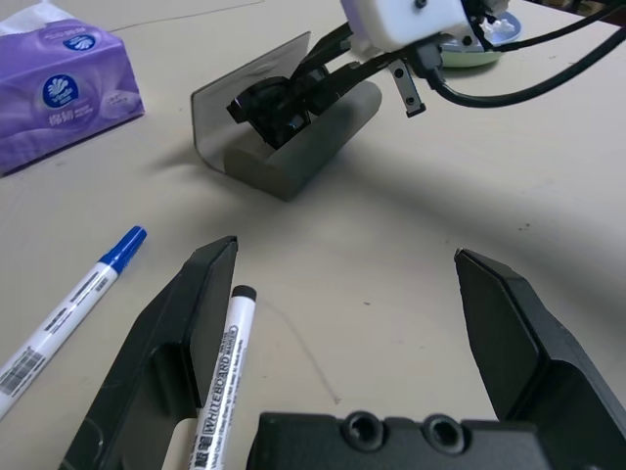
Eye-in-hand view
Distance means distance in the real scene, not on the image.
Distance (pixel (99, 275), pixel (283, 121)): 168 mm
measured depth of pixel (615, 209): 278 mm
depth at pixel (283, 121): 294 mm
depth reading for pixel (99, 275): 205 mm
closer one (pixel (450, 284), pixel (205, 45)): pixel (450, 284)
pixel (615, 209) → pixel (205, 45) length: 432 mm
